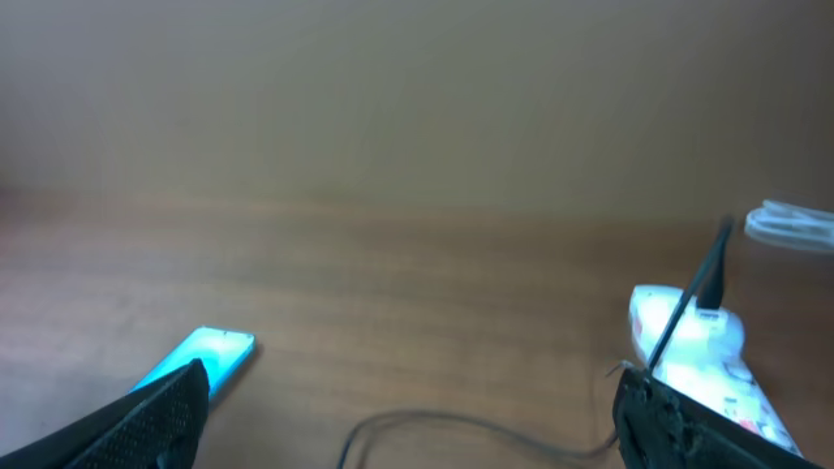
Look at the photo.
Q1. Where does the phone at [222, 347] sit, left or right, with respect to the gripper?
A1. left

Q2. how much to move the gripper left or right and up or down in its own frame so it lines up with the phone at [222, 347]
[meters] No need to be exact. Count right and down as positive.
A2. (-0.17, 0.18)

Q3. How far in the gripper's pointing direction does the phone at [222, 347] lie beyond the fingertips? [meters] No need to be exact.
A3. 0.23

